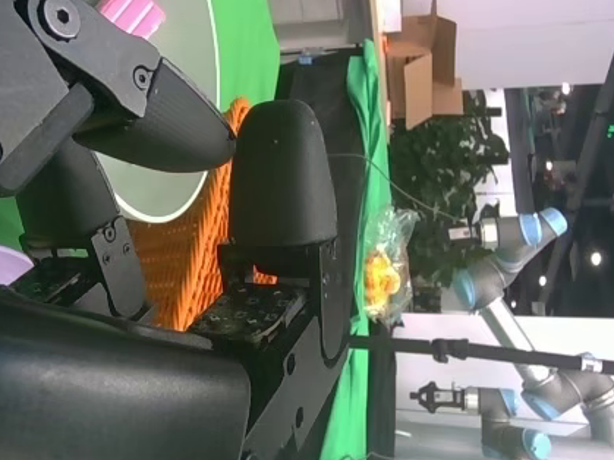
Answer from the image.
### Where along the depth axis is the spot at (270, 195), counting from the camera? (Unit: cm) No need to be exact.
15 cm.

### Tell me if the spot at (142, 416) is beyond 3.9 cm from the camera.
Yes.

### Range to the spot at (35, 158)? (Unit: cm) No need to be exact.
10 cm.

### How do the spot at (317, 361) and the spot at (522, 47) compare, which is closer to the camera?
The spot at (317, 361).

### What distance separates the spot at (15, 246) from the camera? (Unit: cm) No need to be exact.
33 cm.

